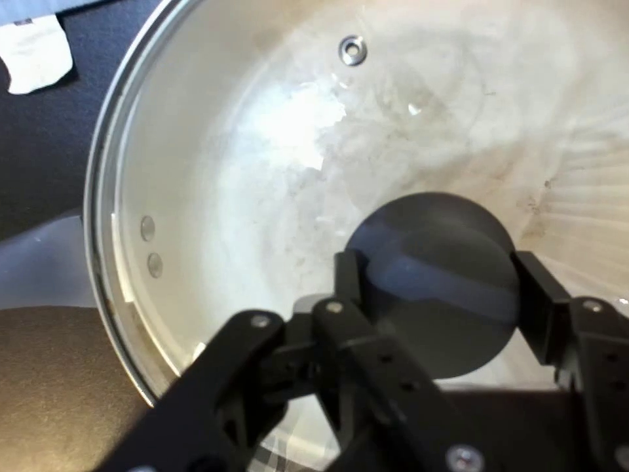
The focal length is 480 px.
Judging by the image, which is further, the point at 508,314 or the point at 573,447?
the point at 508,314

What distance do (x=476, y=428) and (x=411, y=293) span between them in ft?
0.23

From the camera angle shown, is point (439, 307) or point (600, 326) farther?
point (439, 307)

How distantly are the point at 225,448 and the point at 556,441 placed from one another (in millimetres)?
57

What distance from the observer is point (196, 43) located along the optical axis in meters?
0.19

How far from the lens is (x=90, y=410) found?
1.058 feet

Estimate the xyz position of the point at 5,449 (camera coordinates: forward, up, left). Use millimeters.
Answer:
(338, -143, 206)

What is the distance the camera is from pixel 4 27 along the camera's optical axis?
25.7 cm

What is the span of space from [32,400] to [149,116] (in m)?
0.23

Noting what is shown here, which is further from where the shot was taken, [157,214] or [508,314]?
[157,214]

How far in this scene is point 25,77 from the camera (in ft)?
0.87

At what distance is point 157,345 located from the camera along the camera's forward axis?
0.712ft

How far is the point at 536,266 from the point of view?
149 mm

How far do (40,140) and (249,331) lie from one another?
0.22 m

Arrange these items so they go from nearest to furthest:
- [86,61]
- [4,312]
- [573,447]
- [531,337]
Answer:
[573,447]
[531,337]
[86,61]
[4,312]

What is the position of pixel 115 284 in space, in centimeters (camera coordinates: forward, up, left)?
(21.0, -2.1, 8.4)

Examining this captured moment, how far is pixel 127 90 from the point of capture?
0.608 ft

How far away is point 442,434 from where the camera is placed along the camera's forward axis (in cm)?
7.2

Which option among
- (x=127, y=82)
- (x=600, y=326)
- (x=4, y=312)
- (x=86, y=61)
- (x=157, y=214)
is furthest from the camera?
(x=4, y=312)

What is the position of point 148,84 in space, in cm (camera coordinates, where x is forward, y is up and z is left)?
(18.8, 5.8, 6.3)

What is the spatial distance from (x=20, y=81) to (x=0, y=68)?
0.037ft

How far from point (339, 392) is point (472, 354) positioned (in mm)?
62

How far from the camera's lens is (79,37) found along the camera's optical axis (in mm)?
257
